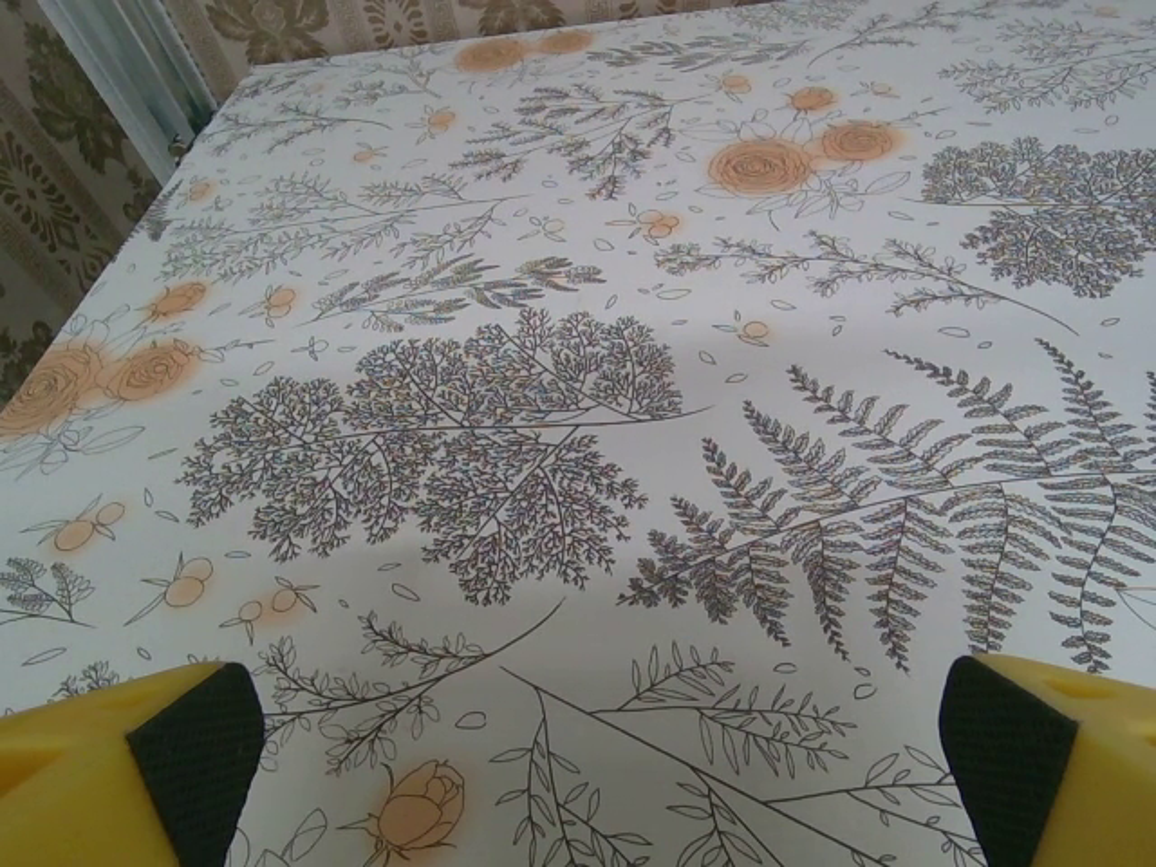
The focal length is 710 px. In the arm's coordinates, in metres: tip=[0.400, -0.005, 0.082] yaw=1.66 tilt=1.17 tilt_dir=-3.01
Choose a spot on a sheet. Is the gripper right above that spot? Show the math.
Sheet: pixel (596, 401)
Spot straight below the gripper: (636, 815)
Gap right in the picture ≈ -0.005 m
Gap up in the picture ≈ 0.115 m
Picture right, in the arm's axes = (cos(yaw), sin(yaw)) = (cos(1.66), sin(1.66)) = (-0.089, 0.996)
Picture up, in the arm's axes = (-sin(yaw), cos(yaw)) = (-0.996, -0.089)
Move = gap right × picture right + gap up × picture up = -0.005 × (-0.089, 0.996) + 0.115 × (-0.996, -0.089) = (-0.114, -0.015) m
Goal = tip + move = (0.400, -0.005) + (-0.114, -0.015) = (0.286, -0.020) m
Distance to move = √((-0.114)² + (-0.015)²) = 0.115 m
Lined up (within 0.02 m)? 0.115 ≥ 0.02, so no
